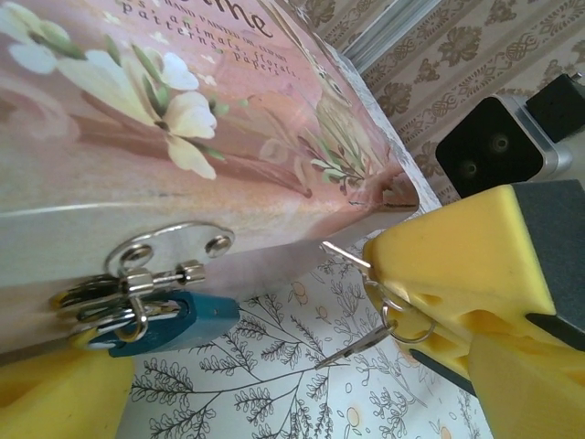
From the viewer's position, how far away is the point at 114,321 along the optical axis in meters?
0.066

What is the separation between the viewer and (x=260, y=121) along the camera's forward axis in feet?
0.273

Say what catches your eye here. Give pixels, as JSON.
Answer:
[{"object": "small teal metal padlock", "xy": [160, 325]}, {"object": "thin metal key", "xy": [345, 255]}]

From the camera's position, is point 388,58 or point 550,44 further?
point 388,58

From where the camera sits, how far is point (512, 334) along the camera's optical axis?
3.30 inches

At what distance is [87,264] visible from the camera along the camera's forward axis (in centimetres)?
5.4

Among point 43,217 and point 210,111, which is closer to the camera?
point 43,217

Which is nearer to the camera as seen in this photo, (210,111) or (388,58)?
(210,111)

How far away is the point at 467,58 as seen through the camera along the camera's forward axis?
0.596m

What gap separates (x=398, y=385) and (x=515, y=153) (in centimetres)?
15.0

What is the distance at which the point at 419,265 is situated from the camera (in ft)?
0.289

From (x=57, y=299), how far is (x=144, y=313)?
0.015m

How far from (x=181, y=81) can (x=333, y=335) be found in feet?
0.543

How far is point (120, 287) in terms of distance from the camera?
0.207 ft

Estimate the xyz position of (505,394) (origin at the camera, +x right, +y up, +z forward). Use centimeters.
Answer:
(4.7, -4.0, 8.0)

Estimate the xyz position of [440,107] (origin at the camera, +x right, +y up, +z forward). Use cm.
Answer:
(25.4, 19.8, 62.1)

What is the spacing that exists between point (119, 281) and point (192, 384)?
0.265ft

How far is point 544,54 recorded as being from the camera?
0.532 meters
